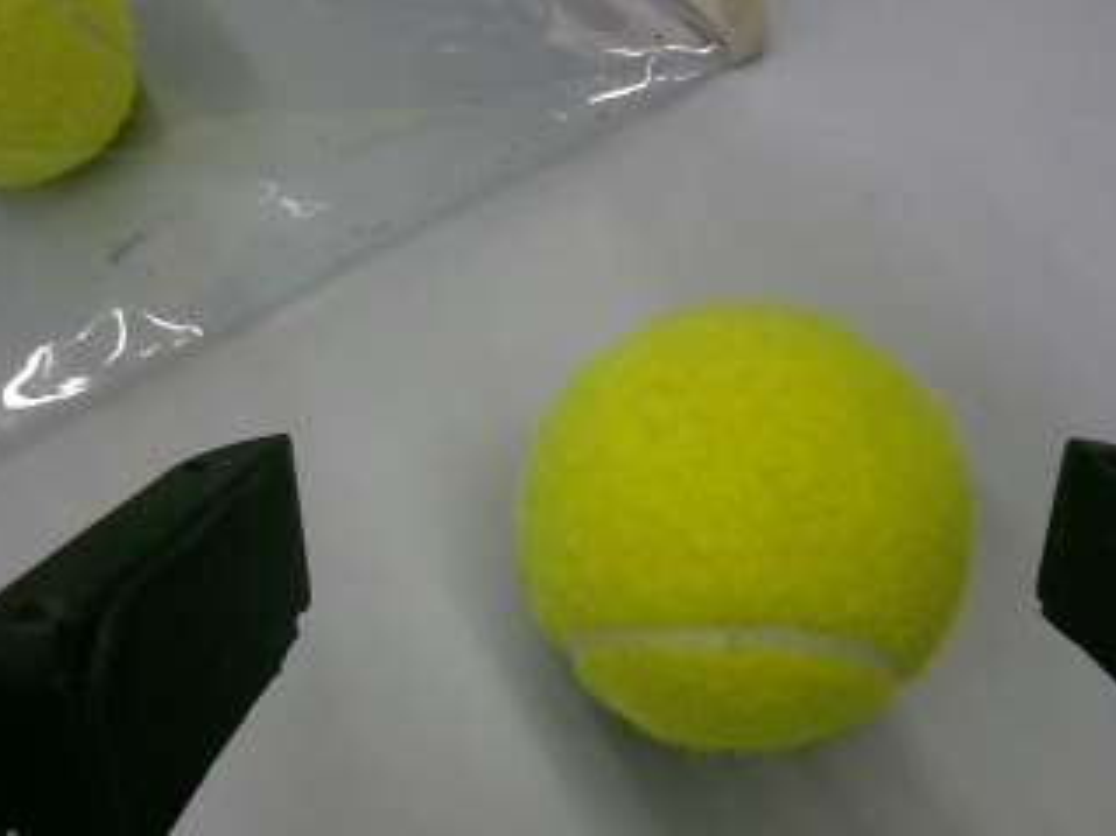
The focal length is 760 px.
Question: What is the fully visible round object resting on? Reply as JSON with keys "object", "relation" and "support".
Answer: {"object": "tennis ball", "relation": "on", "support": "light grey surface"}

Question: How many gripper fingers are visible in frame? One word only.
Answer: Two

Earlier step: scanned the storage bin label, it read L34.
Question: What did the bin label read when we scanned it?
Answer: The bin label read L34.

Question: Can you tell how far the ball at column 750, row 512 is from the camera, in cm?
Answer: 8.8

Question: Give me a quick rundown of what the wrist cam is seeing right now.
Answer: A yellow-green tennis ball sits on a plain light grey surface between two dark gripper fingers. Clear plastic covers the upper left, with part of another tennis ball at the corner.

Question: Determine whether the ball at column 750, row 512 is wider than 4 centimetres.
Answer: yes

